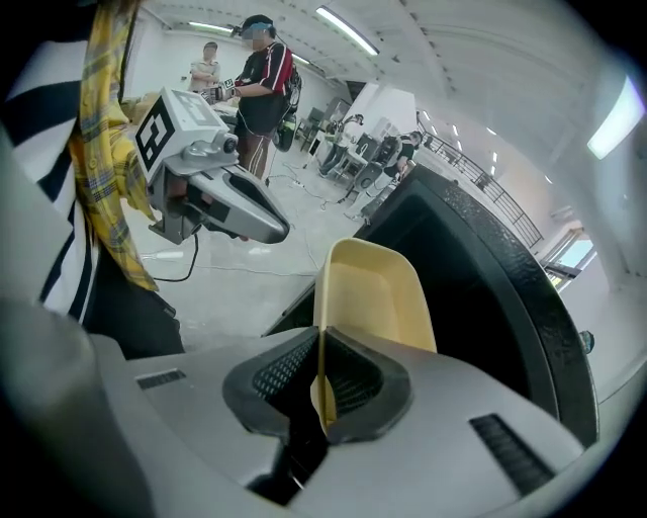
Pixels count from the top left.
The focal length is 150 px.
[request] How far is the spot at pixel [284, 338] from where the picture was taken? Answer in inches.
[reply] Roughly 3.5 inches.
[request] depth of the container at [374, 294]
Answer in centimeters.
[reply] Roughly 17.3 centimeters.
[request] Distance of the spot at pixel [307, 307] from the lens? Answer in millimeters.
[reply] Roughly 382 millimeters.
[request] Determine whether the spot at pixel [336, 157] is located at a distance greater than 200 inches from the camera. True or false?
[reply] False.
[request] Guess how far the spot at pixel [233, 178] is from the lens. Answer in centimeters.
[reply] Roughly 14.4 centimeters.
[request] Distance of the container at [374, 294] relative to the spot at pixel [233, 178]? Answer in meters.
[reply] Roughly 0.209 meters.
